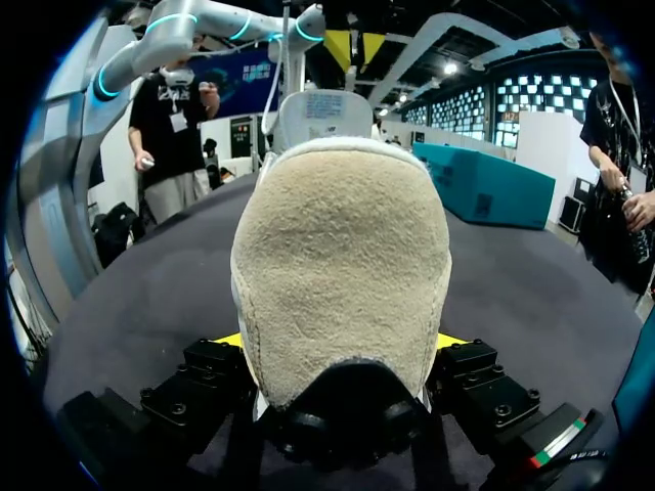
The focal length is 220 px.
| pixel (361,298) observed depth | 0.2 ft |
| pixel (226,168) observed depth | 11.9 ft |
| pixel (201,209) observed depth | 1.4 ft |
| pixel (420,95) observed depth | 18.1 ft |
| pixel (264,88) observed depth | 4.4 ft |
